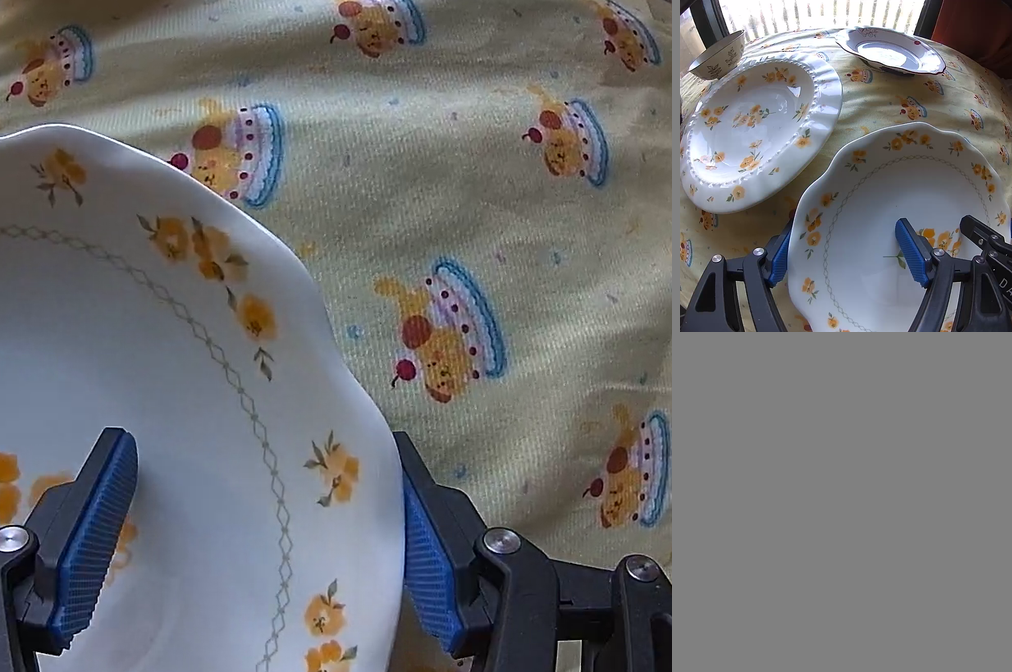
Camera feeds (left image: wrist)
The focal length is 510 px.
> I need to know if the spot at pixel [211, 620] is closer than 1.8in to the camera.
no
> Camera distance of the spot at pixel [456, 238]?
about 148mm
